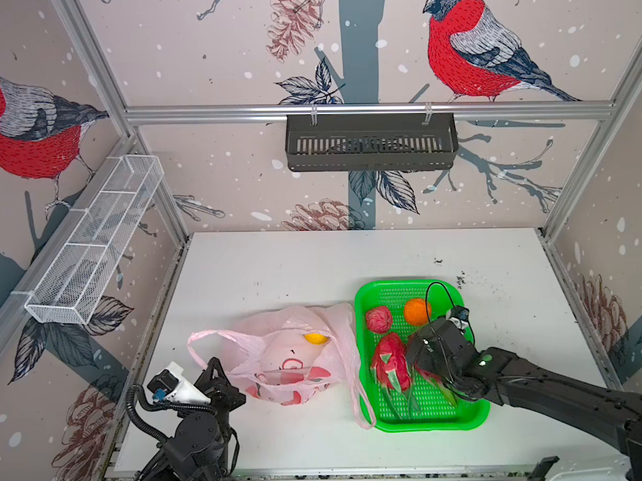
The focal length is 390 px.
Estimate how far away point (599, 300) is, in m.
1.037
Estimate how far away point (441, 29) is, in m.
0.861
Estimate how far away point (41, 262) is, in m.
0.692
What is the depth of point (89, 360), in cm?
85.0
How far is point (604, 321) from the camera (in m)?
1.024
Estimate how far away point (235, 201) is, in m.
1.189
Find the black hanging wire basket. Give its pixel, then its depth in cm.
(335, 142), 110.3 cm
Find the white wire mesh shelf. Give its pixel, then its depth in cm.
(90, 243), 79.5 cm
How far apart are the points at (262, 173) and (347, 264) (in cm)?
37.0
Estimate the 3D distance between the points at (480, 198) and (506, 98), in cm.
32.6
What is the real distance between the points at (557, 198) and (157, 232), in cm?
123.3
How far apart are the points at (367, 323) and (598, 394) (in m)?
0.549
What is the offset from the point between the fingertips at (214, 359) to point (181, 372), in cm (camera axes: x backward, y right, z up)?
10.3, -1.8, 0.3
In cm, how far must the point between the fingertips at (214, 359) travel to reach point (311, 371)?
22.2
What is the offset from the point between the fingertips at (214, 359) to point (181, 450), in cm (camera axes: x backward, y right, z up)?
21.4, 2.9, -7.0
